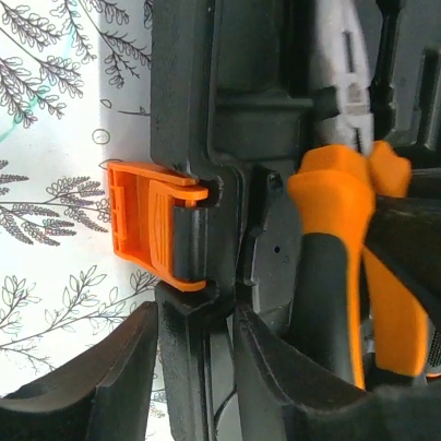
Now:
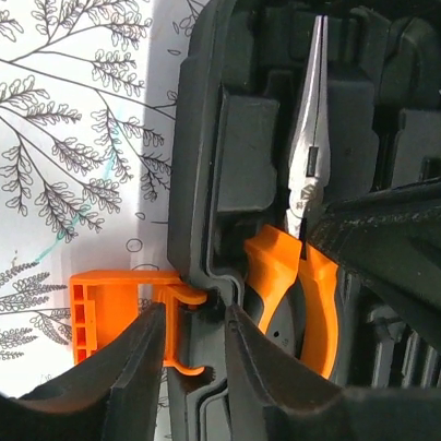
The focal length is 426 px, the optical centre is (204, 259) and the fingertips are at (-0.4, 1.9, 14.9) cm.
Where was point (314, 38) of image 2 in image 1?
out of view
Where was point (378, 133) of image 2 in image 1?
[381, 10]
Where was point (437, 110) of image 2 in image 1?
out of view
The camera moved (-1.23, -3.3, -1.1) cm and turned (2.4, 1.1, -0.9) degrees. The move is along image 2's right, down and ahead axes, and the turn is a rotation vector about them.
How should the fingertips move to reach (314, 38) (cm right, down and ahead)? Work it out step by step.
Same point in image 1: out of view, so can't triangulate
Depth by eye ~ 13.8 cm
Right of the camera = (x - centre x) * depth / focal length = (314 - 204) * 13.8 / 426 = 3.6 cm
Down from the camera = (y - centre y) * depth / focal length = (38 - 259) * 13.8 / 426 = -7.2 cm
Offset = (right, down, depth) - fingertips = (3.6, -7.2, 13.8) - (-0.4, 1.9, 14.9) = (4.0, -9.1, -1.1) cm
If I closed now, would that point be between the fingertips? no
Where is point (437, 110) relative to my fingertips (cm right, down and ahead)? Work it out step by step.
Same point in image 1: out of view, so can't triangulate
Depth by eye ~ 18.3 cm
Right of the camera ~ 10.2 cm
Down from the camera ~ -6.5 cm
Offset = (right, down, depth) - fingertips = (10.2, -6.5, 18.3) - (-0.4, 1.9, 14.9) = (10.6, -8.4, 3.4) cm
If I closed now, would that point be between the fingertips? no
